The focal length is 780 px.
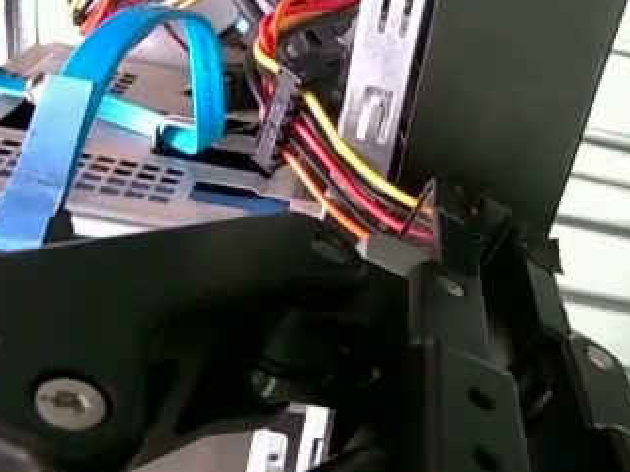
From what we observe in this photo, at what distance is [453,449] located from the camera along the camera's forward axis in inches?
3.10

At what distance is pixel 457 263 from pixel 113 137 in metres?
0.157

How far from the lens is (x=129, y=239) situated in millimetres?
96

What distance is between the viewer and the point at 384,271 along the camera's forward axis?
118mm

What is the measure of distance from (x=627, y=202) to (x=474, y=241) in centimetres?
23.8

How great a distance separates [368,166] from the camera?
0.161 meters

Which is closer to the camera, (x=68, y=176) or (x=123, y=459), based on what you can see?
(x=123, y=459)

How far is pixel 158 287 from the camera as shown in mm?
91

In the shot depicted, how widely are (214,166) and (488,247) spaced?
0.119 m

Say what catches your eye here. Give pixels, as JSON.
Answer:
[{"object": "flat light-blue data cable", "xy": [99, 76]}]

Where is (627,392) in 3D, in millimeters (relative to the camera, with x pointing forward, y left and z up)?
(114, -48, -24)

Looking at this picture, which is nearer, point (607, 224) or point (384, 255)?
point (384, 255)

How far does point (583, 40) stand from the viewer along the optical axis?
148 mm

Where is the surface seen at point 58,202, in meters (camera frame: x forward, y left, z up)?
(0.129, 0.039, 0.005)

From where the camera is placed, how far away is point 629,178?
0.343 metres

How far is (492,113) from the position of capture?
157 mm

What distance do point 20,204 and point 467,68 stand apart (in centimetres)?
8.3

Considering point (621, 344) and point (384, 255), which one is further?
point (621, 344)
